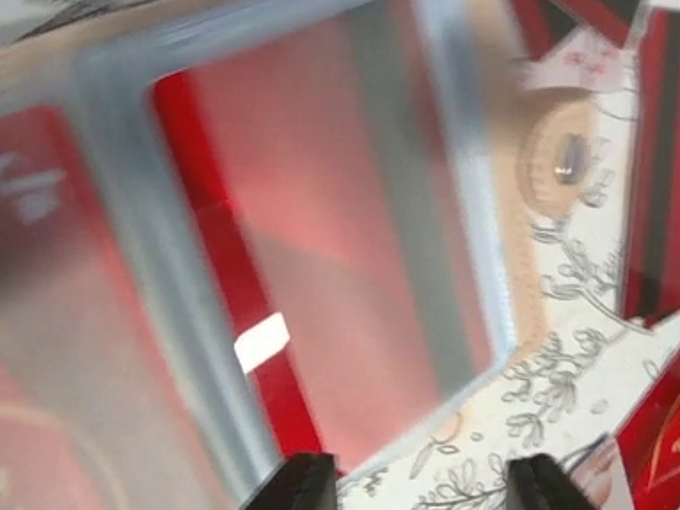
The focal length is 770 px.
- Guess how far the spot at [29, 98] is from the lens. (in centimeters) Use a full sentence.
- The range from the camera to the spot at [29, 98] is 11 cm.
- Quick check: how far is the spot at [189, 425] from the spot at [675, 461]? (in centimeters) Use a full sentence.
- As the crow flies, the spot at [189, 425] to the spot at [675, 461] is 18 cm.
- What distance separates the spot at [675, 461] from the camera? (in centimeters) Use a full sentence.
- From the look of it, the spot at [675, 461] is 24 cm from the camera.
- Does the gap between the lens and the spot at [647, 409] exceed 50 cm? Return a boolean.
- false
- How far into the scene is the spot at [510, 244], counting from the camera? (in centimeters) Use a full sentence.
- Seen from the camera, the spot at [510, 244] lies at a depth of 17 cm.
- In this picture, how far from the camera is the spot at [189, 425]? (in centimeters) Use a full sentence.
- In this image, the depth of the spot at [189, 425] is roughly 14 cm.
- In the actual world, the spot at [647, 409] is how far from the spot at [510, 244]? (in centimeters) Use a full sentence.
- The real-world distance between the spot at [647, 409] and the spot at [510, 244] is approximately 9 cm.
